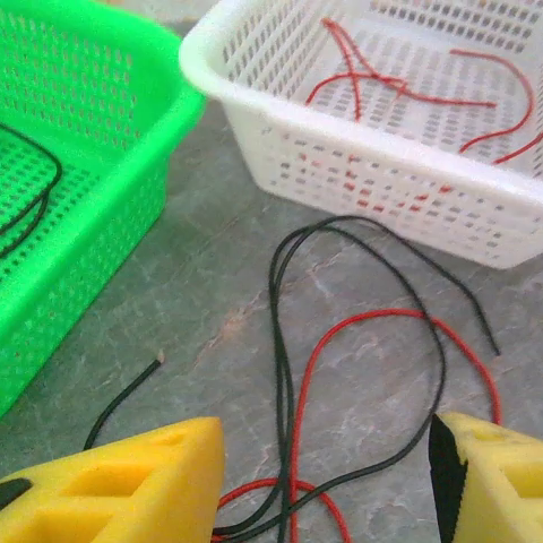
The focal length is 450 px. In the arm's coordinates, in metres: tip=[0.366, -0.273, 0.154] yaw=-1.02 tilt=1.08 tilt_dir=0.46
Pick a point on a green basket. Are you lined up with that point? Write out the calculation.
Green basket: at (80, 74)
Where the gripper would land if lowered vertically: (277, 519)
Offset right in the picture ~ -0.140 m
Offset up in the picture ~ 0.236 m
Picture right, in the arm's axes = (cos(yaw), sin(yaw)) = (cos(-1.02), sin(-1.02)) = (0.523, -0.852)
Picture up, in the arm's axes = (-sin(yaw), cos(yaw)) = (0.852, 0.523)
Move = offset right * picture right + offset up * picture up = -0.140 * (0.523, -0.852) + 0.236 * (0.852, 0.523) = (0.128, 0.243) m
Goal = tip + move = (0.366, -0.273) + (0.128, 0.243) = (0.494, -0.030) m
Length of the move = sqrt(0.128**2 + 0.243**2) = 0.275 m
Lined up (within 0.02 m)? 0.275 >= 0.02, so no
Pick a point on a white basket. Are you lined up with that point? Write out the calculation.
White basket: at (442, 195)
Where the gripper would land if lowered vertically: (277, 519)
Offset right in the picture ~ 0.076 m
Offset up in the picture ~ 0.148 m
Picture right, in the arm's axes = (cos(yaw), sin(yaw)) = (cos(-1.02), sin(-1.02)) = (0.523, -0.852)
Picture up, in the arm's axes = (-sin(yaw), cos(yaw)) = (0.852, 0.523)
Move = offset right * picture right + offset up * picture up = 0.076 * (0.523, -0.852) + 0.148 * (0.852, 0.523) = (0.166, 0.013) m
Goal = tip + move = (0.366, -0.273) + (0.166, 0.013) = (0.532, -0.260) m
Length of the move = sqrt(0.166**2 + 0.013**2) = 0.167 m
Lined up (within 0.02 m)? 0.167 >= 0.02, so no
